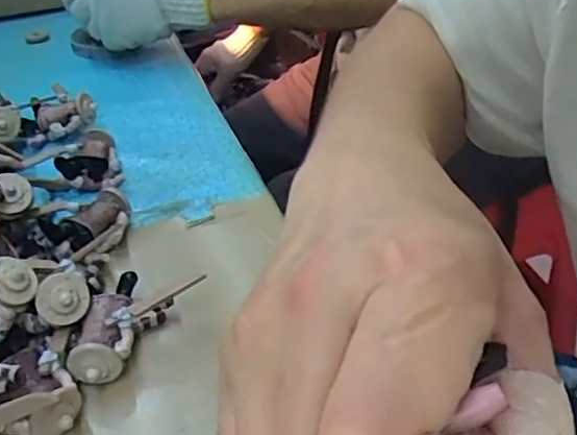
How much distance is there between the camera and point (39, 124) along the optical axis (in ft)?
1.695

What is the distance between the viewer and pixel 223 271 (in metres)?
0.393

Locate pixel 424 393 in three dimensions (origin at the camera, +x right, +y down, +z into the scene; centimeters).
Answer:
(2.4, 3.2, 11.5)

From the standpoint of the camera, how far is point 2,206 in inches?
15.20

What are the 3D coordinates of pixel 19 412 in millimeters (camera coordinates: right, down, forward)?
(-118, 86, 274)

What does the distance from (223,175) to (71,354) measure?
20.1cm

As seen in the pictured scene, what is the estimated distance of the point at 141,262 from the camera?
0.405 metres

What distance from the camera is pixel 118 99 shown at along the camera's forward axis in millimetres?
583

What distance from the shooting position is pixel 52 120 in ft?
1.685

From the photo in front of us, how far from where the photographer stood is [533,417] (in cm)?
15.1

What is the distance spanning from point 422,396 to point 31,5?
847 mm

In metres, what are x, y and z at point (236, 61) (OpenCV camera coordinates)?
(-0.092, -0.278, 1.104)

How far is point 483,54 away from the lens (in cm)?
29.4

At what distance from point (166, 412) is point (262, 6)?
40.5 centimetres

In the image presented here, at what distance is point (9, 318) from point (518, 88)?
0.896 feet

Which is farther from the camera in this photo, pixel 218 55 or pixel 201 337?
pixel 218 55

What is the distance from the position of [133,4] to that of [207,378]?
38.8cm

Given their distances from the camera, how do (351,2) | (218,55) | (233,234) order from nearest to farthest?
1. (233,234)
2. (351,2)
3. (218,55)

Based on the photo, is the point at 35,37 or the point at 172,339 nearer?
the point at 172,339

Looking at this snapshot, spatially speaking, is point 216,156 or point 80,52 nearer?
point 216,156

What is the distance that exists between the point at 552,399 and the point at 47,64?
65.0cm

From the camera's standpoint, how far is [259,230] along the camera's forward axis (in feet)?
1.371

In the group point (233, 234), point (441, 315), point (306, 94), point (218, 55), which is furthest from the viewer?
point (218, 55)
